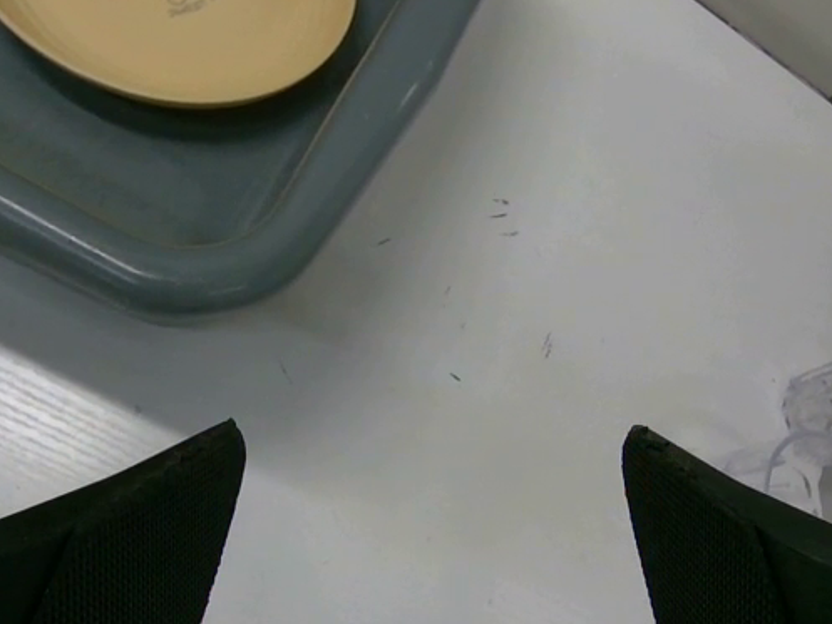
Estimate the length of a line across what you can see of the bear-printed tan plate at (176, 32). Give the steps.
Physical size ≈ 16.3 cm
Edges: (14, 32), (345, 32)
Size in the image = 345 − 14 = 331 px
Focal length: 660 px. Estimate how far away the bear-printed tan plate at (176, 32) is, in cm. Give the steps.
Depth = focal length × physical size / size in the image = 660 × 16.3 / 331 = 32.5 cm
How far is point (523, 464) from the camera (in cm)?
37.8
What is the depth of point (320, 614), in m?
0.316
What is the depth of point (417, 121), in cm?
41.3
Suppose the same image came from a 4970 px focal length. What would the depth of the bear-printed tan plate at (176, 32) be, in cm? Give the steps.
Depth = focal length × physical size / size in the image = 4970 × 16.3 / 331 = 244.7 cm
